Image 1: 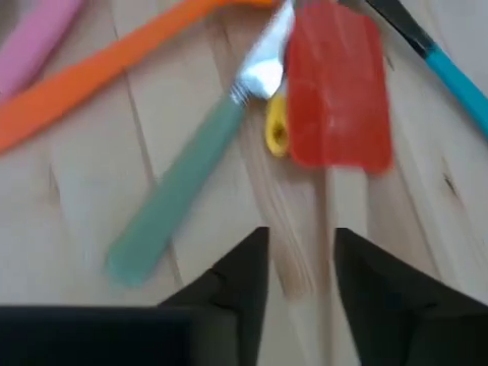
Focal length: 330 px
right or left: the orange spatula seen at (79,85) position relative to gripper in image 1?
left
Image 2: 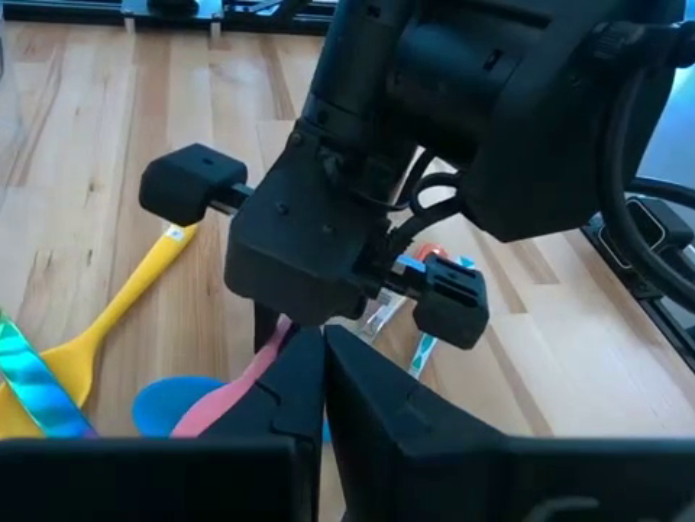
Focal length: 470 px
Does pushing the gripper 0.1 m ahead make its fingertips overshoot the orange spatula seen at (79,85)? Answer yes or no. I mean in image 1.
yes
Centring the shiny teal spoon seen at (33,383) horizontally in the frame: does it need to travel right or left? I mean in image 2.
right
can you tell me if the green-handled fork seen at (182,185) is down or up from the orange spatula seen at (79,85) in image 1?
down
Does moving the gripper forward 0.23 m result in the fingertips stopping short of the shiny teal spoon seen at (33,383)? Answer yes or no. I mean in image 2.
no
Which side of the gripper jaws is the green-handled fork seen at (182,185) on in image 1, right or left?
left
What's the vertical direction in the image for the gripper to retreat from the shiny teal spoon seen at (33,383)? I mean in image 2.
up
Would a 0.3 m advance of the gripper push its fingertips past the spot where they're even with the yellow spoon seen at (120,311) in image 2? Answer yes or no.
yes
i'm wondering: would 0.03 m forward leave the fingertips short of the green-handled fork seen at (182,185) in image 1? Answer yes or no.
yes
